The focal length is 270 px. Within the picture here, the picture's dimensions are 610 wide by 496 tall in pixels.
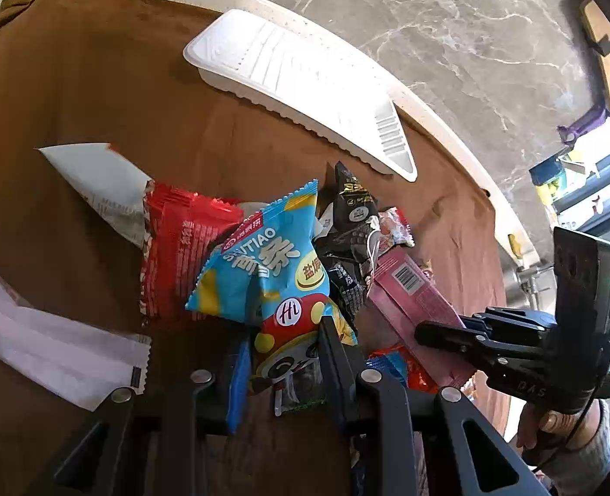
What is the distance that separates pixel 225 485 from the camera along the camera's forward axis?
0.342 feet

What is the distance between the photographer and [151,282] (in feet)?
0.354

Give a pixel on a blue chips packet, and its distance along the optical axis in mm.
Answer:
(268, 265), 101 mm

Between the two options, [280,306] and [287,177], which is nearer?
[280,306]

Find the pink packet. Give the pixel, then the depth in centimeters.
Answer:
(416, 296), 18.8 centimeters

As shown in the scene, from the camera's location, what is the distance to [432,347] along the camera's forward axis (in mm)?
167

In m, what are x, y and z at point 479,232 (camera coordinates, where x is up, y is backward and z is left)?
(0.039, -0.505, -0.391)

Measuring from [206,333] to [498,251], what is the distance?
2.354ft

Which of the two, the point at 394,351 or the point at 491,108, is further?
the point at 491,108

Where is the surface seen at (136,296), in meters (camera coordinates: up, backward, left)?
(-0.025, -0.122, 0.091)

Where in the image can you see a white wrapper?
(54, 347)

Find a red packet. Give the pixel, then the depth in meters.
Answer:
(181, 257), 0.109 meters

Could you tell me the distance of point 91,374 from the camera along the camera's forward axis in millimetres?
88

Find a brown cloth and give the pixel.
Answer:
[76,86]

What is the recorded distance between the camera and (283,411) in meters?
0.142

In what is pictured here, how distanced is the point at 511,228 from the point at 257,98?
972mm

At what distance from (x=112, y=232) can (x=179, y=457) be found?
0.428 ft

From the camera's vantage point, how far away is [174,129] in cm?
17.7

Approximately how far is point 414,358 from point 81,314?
0.212 meters

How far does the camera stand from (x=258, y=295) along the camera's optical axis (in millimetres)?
97

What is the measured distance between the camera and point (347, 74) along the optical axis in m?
0.369

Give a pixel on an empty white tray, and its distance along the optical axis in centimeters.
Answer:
[294,78], 29.8 centimeters

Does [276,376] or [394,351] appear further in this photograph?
[394,351]
